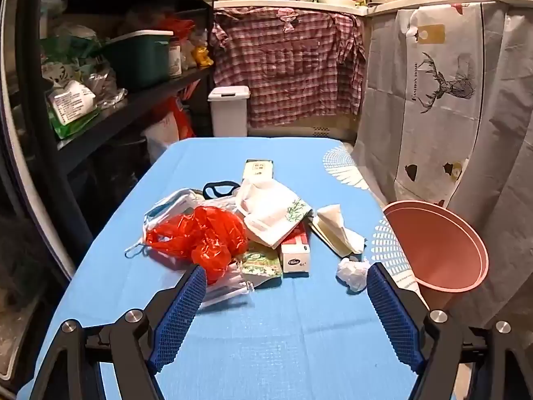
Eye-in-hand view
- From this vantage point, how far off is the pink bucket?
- 49.5 cm
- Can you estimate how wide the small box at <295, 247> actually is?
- 3.6 cm
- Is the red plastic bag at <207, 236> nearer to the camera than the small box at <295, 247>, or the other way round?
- the red plastic bag
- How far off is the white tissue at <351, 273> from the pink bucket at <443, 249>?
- 36.9 cm
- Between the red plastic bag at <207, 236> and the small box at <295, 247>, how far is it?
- 10.9 cm
